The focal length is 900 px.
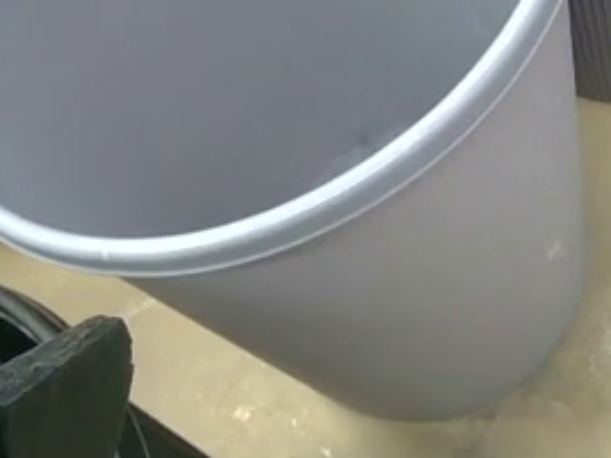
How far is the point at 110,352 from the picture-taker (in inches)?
5.64

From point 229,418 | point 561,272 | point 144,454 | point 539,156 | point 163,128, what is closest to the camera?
point 144,454

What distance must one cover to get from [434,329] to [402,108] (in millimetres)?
199

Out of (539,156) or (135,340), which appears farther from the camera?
(135,340)

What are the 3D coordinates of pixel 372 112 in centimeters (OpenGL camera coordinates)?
(3.9, 6.6, -51.3)

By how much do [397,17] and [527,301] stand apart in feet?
0.552

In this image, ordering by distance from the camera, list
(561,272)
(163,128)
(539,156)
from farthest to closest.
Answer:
(163,128) > (561,272) > (539,156)

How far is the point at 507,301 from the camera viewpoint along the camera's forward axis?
357mm

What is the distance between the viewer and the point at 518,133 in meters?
0.275

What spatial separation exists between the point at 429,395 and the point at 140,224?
0.156 m

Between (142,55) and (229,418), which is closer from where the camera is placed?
(142,55)

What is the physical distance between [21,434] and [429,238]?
0.606 ft

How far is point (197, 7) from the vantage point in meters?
0.435

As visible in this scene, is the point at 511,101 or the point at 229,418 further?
the point at 229,418

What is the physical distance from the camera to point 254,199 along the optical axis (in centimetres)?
51.7

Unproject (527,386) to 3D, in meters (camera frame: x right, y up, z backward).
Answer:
(0.119, -0.084, -0.471)

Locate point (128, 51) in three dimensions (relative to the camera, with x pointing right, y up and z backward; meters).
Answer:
(-0.080, 0.082, -0.423)

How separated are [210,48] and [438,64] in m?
0.118

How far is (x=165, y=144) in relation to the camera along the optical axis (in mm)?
457

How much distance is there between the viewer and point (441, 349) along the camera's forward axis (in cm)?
36.2

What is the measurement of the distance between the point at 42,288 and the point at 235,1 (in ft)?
0.928

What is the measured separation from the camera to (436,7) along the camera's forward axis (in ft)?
1.448

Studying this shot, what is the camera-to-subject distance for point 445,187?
26.2 cm
